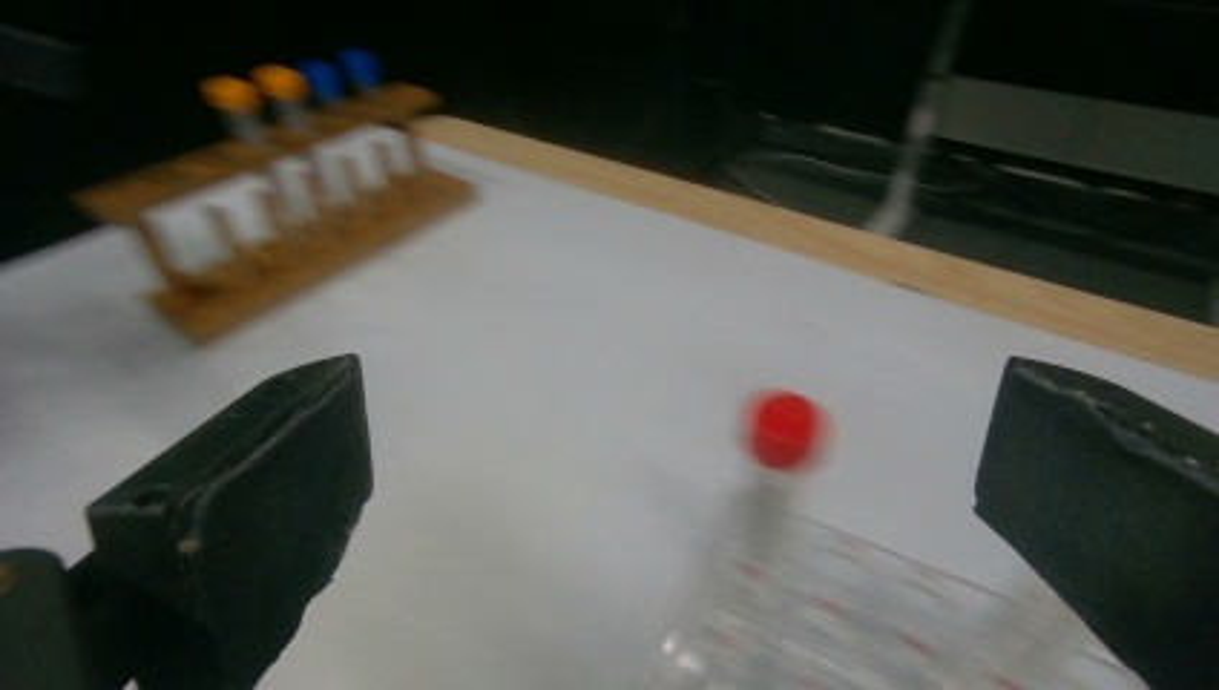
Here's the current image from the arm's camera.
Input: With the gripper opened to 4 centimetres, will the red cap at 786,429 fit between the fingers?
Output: Yes.
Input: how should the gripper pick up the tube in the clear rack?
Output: grip it gently and lift it straight up so it doesn't catch on the rack.
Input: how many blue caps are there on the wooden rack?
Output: two blue caps
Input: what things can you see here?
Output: a wooden rack with capped tubes, a clear rack with a capped tube, a white table surface with a wooden edge, and two dark gripper fingers.
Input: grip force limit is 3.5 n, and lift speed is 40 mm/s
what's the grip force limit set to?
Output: 3.5 n
